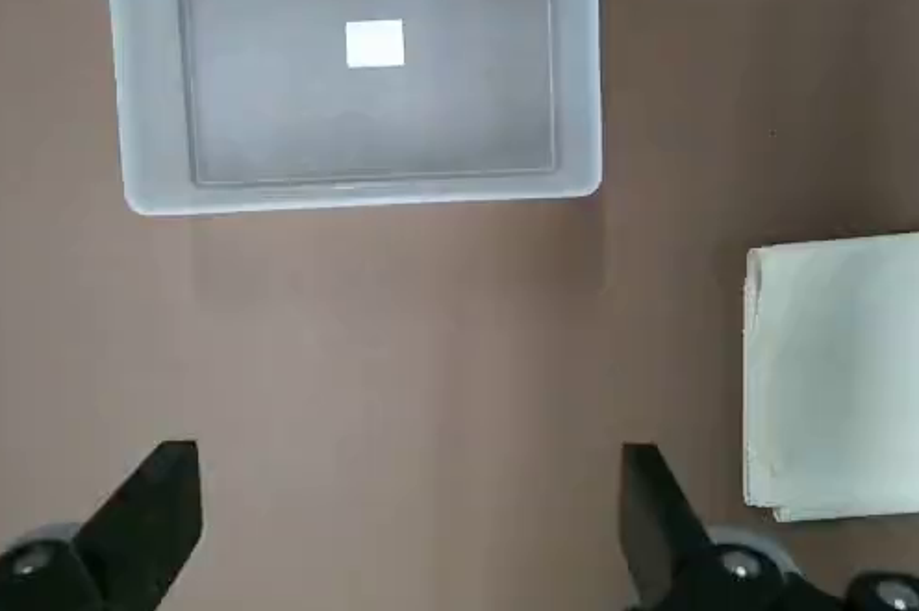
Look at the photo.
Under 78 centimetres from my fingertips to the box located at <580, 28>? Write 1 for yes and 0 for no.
1
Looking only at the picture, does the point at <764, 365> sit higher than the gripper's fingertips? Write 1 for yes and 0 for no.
1
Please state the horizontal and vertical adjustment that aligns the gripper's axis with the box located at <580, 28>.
9.0 centimetres to the right, then 14.0 centimetres up
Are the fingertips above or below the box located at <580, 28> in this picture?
below
